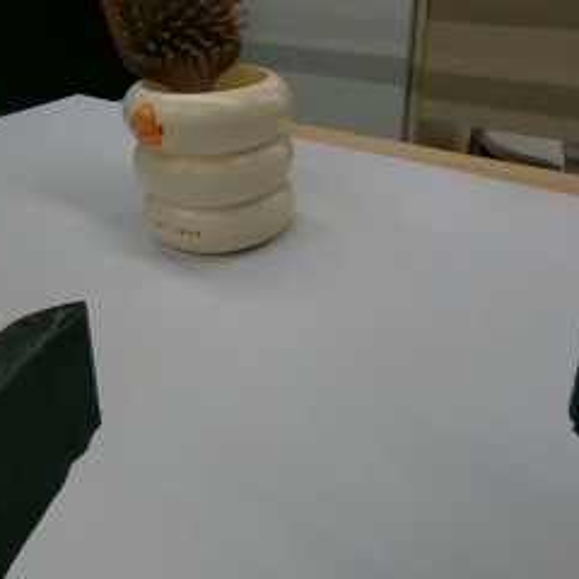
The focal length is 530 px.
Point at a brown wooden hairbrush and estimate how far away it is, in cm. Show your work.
Pixel: (172, 42)
Endpoints: (117, 47), (240, 47)
Apparent size = 240 - 117 = 123 px
Actual size ≈ 7.3 cm
Depth = focal length · actual size / apparent size = 530 · 7.3 / 123 = 31.5 cm
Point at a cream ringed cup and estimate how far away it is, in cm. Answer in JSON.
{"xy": [213, 160], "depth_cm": 30.2}
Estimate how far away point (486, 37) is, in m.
1.31
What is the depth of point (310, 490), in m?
0.20
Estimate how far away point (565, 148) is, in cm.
189.5
